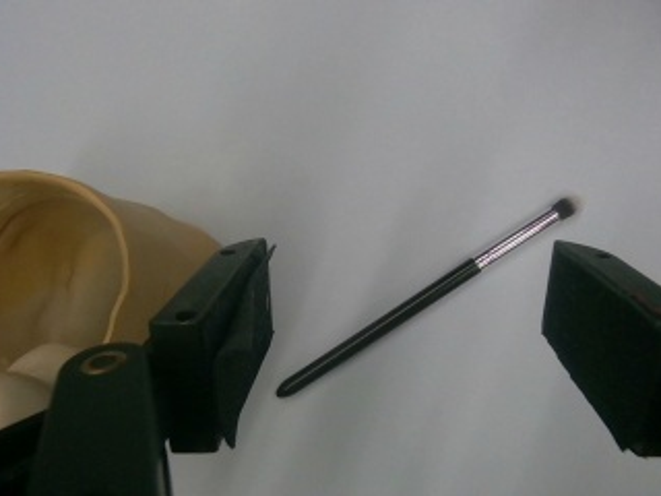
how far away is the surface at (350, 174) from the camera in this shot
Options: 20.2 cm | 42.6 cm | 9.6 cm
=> 20.2 cm
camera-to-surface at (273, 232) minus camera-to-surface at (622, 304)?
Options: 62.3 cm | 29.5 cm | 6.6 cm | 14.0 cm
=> 14.0 cm
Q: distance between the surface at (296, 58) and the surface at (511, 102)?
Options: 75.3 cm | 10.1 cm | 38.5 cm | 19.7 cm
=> 10.1 cm
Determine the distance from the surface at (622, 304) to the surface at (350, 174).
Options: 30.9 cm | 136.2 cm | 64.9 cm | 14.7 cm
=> 14.7 cm
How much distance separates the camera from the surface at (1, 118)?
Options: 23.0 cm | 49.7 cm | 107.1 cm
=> 23.0 cm
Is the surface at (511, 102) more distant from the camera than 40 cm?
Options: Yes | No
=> No
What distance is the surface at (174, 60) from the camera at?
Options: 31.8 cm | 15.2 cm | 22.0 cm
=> 22.0 cm
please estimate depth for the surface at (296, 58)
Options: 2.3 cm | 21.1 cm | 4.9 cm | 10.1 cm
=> 21.1 cm
